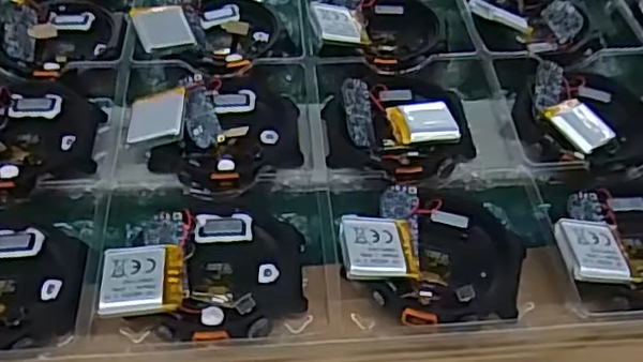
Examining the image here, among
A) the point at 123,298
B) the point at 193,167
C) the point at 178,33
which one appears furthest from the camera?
the point at 178,33

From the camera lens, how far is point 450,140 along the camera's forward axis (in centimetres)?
23.6

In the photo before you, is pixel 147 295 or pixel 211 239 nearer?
pixel 147 295

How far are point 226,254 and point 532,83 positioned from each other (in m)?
0.13

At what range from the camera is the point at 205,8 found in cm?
28.9

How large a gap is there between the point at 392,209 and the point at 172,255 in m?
0.07

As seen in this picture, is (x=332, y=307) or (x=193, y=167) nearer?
(x=332, y=307)

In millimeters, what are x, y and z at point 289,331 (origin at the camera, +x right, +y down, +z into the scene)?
(-10, 46, 201)

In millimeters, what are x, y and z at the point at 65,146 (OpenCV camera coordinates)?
(-93, -13, 240)

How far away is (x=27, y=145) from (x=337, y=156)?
0.371ft

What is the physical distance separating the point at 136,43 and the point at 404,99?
0.11 m

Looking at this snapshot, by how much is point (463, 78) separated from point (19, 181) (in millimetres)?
174

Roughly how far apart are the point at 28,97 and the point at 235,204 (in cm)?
9.6

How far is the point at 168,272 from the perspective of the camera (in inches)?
7.59

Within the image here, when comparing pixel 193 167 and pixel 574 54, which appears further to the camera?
pixel 574 54

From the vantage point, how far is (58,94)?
0.828 feet

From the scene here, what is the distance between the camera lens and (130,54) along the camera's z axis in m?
0.26

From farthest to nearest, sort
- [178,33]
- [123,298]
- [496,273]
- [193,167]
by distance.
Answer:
1. [178,33]
2. [193,167]
3. [496,273]
4. [123,298]

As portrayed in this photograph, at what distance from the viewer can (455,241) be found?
0.22m

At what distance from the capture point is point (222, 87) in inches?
10.01

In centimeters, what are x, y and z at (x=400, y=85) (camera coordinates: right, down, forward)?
(3.1, -3.8, 26.2)

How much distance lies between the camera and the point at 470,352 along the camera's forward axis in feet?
0.66

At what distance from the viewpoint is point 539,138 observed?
0.809 ft
